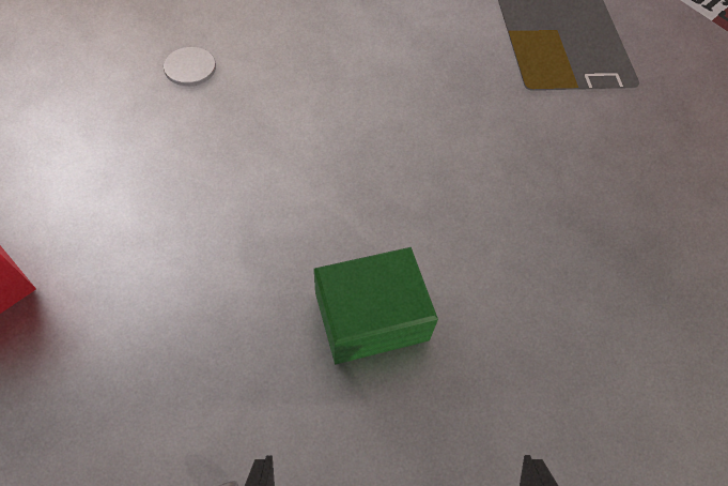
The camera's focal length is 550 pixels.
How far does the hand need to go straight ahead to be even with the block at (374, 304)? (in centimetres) 4.9 cm forward.
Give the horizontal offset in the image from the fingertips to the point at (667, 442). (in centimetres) Something like 8.9 cm to the right.
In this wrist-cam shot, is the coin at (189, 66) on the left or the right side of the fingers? From what I can see, left.
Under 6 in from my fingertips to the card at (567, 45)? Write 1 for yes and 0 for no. 0
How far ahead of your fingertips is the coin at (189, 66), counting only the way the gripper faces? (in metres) Around 0.155 m to go.
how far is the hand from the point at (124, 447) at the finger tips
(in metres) The point at (124, 447) is 0.087 m away.
